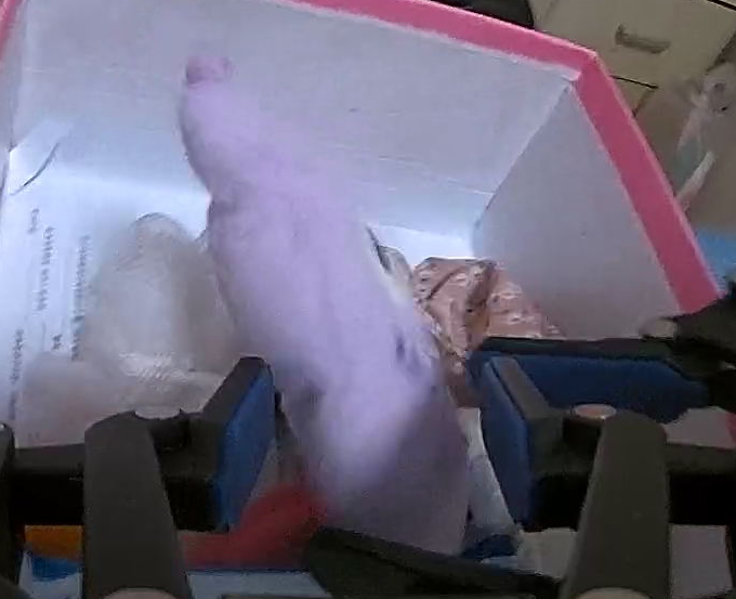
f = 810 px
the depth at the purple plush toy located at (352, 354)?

145 mm

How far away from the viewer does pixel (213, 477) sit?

105 mm

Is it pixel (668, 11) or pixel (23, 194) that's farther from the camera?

pixel (668, 11)

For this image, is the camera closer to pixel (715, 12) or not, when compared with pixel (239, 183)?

no

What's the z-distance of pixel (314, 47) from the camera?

263 mm

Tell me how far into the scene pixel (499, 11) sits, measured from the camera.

819 mm

